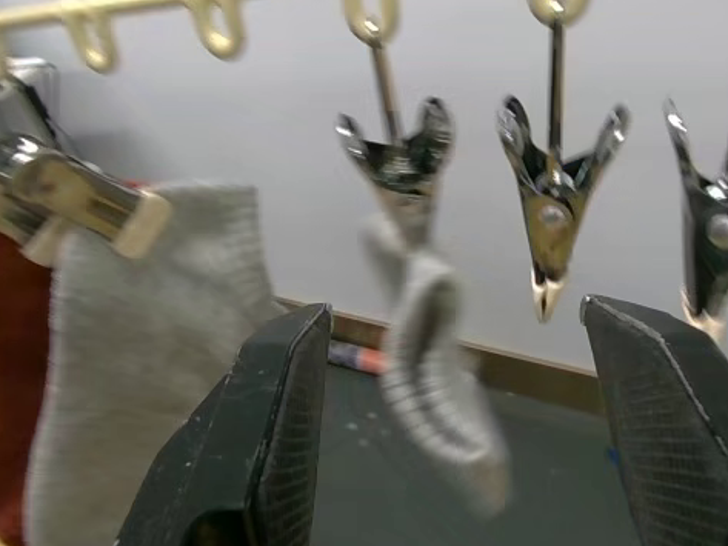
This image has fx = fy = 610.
Looking through the camera, the spot at pixel x=137, y=503 is about 7 cm away.
The spot at pixel x=697, y=388 has a depth from the camera of 7 cm.
Of the spot at pixel x=220, y=431 and the spot at pixel x=323, y=322, the camera is closer to the spot at pixel x=220, y=431.
